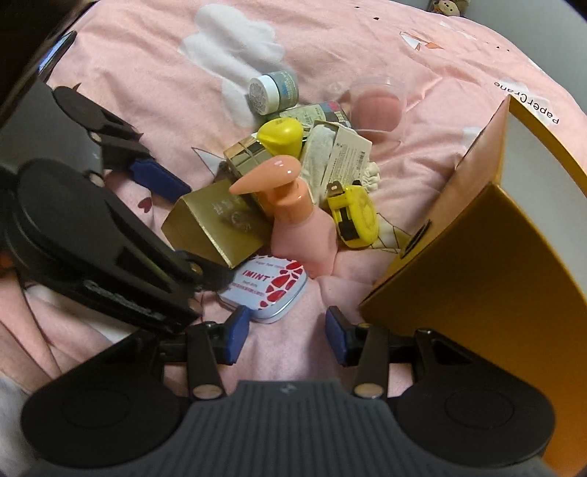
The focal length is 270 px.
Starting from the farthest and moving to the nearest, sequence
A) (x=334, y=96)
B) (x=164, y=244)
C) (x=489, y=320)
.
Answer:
(x=334, y=96) → (x=164, y=244) → (x=489, y=320)

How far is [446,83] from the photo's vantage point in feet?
0.934

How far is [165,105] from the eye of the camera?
0.183 m

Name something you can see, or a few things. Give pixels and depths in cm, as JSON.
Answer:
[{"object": "mint tin", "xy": [266, 290], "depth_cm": 16.5}, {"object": "pink pump bottle", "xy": [297, 220], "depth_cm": 17.2}]

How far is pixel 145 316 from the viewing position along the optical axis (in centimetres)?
9.1

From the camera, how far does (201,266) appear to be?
0.140 metres

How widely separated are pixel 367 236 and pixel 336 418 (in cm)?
17.5

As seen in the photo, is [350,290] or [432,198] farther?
[432,198]

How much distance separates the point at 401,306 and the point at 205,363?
9.8 cm

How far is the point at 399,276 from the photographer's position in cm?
11.8

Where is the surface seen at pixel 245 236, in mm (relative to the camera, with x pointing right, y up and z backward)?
(-29, 7, -186)

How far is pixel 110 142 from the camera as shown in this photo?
0.123 meters

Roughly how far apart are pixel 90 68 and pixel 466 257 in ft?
0.892

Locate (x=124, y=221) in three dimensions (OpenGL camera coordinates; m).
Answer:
(-0.067, 0.011, -0.098)

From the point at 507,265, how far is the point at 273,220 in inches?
6.20

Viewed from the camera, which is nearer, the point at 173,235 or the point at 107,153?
the point at 107,153

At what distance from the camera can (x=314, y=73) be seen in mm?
247

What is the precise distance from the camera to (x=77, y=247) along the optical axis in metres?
0.067
